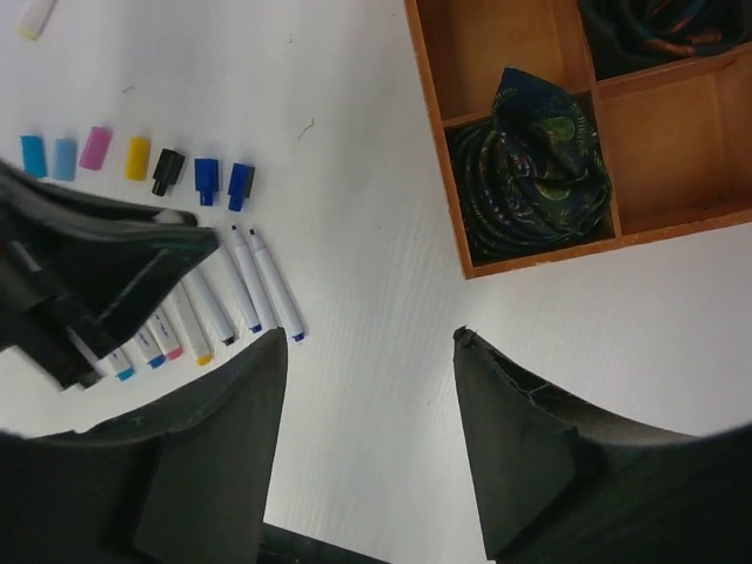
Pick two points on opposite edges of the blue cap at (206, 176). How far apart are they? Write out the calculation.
Actual size ≈ 3.2 cm
Edge pixels: (205, 158), (208, 204)
Size in the image = sqrt((208 - 205)^2 + (204 - 158)^2) = 46 px
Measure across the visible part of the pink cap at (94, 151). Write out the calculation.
Actual size ≈ 3.1 cm
Edge pixels: (89, 168), (102, 128)
Size in the image = sqrt((102 - 89)^2 + (168 - 128)^2) = 42 px
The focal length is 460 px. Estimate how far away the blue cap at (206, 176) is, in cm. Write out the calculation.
Distance from the camera = focal length * actual size / size in the image = 460 * 3.2 / 46 = 32.0 cm
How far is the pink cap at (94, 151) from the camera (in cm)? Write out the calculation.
Distance from the camera = focal length * actual size / size in the image = 460 * 3.1 / 42 = 34.0 cm
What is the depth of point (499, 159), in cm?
24.5
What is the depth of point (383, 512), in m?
0.353
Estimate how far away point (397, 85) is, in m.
0.303
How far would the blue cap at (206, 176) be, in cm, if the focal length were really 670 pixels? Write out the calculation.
Distance from the camera = focal length * actual size / size in the image = 670 * 3.2 / 46 = 46.6 cm
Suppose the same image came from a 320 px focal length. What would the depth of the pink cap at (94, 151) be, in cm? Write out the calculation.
Distance from the camera = focal length * actual size / size in the image = 320 * 3.1 / 42 = 23.6 cm
